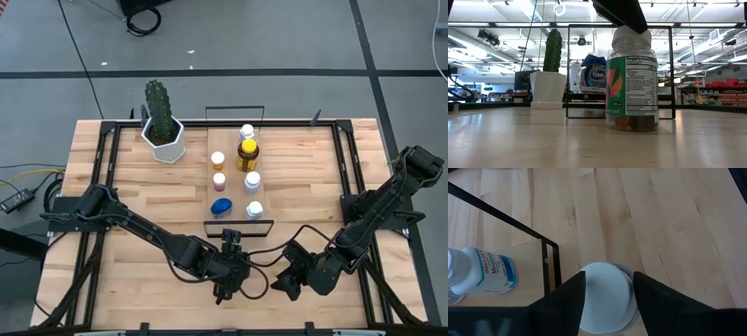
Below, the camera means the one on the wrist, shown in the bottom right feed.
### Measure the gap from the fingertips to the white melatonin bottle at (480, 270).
Something like 0.148 m.

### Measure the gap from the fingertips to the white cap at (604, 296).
Something like 0.014 m.

